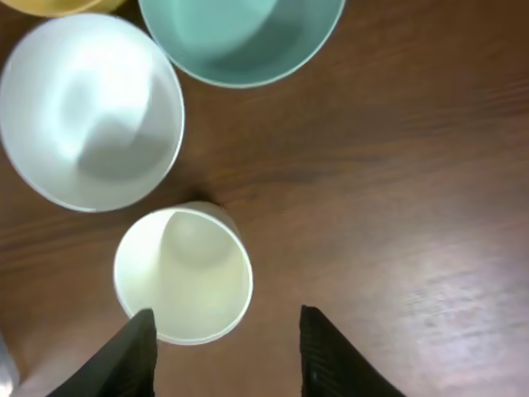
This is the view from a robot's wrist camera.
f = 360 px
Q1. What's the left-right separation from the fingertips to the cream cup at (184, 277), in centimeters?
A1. 2.6 centimeters left, roughly.

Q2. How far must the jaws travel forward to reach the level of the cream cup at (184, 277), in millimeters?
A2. About 141 millimeters along the axis.

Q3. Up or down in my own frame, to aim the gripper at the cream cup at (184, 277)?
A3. The gripper should go down.

